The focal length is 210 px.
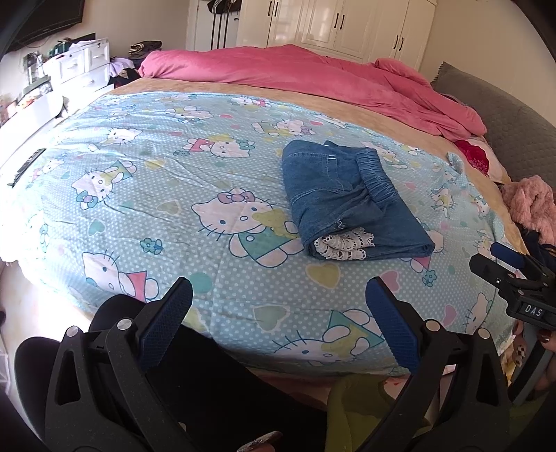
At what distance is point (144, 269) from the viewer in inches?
7.22

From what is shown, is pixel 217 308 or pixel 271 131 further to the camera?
pixel 271 131

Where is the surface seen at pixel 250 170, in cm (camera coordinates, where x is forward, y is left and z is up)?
(30.9, 4.0, 7.6)

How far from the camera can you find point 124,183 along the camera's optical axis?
24.6cm

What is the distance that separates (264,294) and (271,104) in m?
0.52

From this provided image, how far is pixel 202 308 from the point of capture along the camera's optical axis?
177 mm

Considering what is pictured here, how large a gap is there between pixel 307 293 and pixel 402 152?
493 millimetres

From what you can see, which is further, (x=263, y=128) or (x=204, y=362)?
(x=263, y=128)

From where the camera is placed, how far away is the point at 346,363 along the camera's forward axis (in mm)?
187

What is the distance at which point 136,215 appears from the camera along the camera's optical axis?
0.22 metres

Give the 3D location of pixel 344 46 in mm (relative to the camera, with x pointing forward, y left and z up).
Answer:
(1856, -813, 2143)

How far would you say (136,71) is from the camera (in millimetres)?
1159

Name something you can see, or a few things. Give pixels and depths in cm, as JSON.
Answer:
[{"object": "quilt", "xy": [166, 181], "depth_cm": 26.3}]

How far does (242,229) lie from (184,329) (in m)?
0.12

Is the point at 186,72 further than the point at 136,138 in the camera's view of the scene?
Yes

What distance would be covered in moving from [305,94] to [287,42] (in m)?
2.08

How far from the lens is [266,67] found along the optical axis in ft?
2.17

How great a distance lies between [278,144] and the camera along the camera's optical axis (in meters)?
0.38
